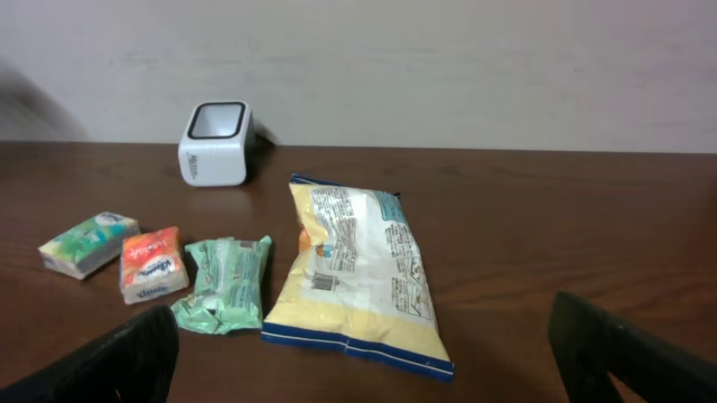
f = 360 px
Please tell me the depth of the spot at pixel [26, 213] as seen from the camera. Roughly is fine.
45 centimeters.
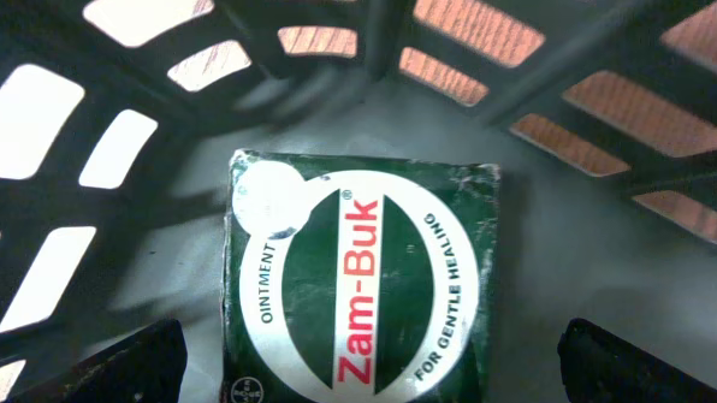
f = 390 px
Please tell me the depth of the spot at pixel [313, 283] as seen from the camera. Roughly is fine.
9 centimeters.
